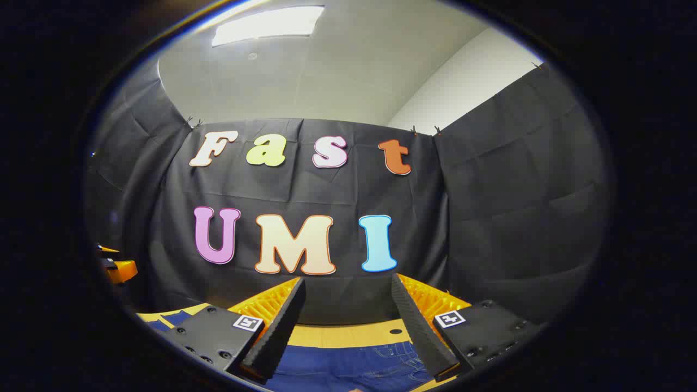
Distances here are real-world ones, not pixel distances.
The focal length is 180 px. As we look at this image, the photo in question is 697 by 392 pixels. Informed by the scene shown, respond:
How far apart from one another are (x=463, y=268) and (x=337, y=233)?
2.413 feet

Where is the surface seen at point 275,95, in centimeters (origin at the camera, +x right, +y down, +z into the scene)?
(-77.9, -125.6, 138.6)

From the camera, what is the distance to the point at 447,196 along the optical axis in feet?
3.036

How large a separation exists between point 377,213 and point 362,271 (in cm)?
31.4

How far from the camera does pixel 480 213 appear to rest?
0.710 metres

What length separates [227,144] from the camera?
675 mm

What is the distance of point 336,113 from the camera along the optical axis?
1850mm

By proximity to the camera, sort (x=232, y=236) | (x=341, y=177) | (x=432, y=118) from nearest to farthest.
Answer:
(x=232, y=236) < (x=341, y=177) < (x=432, y=118)

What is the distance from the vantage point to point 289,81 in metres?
1.233

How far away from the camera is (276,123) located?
775mm

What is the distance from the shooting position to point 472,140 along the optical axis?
0.745 metres

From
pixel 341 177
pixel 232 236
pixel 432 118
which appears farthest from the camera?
pixel 432 118

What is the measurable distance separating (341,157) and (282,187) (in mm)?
321

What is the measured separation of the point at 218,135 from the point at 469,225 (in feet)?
4.786

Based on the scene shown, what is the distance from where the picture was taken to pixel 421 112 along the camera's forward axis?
1302mm

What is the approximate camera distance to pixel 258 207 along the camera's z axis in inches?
26.52

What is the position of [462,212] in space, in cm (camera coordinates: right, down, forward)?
(62.7, 7.8, 82.0)

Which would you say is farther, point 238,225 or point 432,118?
point 432,118

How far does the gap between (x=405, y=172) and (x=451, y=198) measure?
1.096 ft

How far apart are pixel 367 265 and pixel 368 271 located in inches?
1.49

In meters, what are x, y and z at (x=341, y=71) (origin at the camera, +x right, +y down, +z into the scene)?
(-0.071, -1.357, 1.190)

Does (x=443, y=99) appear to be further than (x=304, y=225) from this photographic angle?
Yes

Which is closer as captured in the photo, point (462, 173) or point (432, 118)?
point (462, 173)
